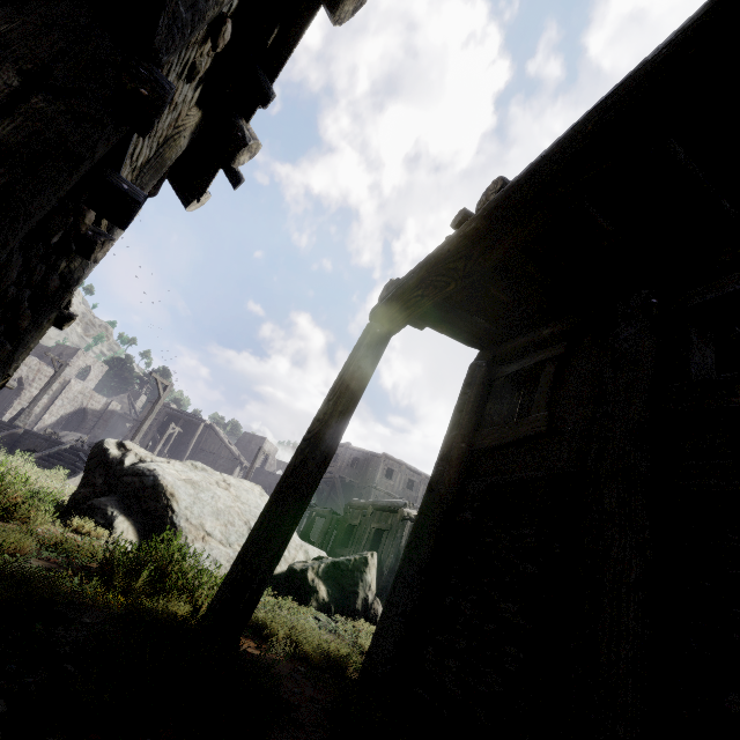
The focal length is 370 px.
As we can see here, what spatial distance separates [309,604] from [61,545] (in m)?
4.69

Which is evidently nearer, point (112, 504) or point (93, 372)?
point (112, 504)

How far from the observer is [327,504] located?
112 ft

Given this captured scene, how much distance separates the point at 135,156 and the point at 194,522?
23.7 ft

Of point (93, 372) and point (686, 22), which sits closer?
point (686, 22)

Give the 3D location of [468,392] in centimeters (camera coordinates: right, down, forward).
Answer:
(158, 36, 590)

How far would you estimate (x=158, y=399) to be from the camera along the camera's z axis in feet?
66.3

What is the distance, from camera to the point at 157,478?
8148 millimetres

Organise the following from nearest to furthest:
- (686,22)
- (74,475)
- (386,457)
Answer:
(686,22)
(74,475)
(386,457)

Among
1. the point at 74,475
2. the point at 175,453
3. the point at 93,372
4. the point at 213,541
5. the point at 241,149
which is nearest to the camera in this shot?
the point at 241,149

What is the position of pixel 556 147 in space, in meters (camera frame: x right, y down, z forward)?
(1.47, -1.76, 2.92)

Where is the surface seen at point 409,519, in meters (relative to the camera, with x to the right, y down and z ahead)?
(1.40, 5.25, 12.98)

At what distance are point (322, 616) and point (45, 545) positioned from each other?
485 centimetres

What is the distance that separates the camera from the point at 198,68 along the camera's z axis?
3.31m

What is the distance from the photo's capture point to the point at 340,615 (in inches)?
311

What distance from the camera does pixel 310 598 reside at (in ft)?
25.6

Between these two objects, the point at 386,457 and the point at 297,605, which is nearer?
the point at 297,605

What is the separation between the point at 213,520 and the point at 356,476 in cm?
2416

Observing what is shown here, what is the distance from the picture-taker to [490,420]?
17.6 ft

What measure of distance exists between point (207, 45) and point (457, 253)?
10.5 ft

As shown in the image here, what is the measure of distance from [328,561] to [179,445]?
1611 inches

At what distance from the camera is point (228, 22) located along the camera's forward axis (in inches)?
130

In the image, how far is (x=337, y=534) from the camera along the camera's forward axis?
16172mm
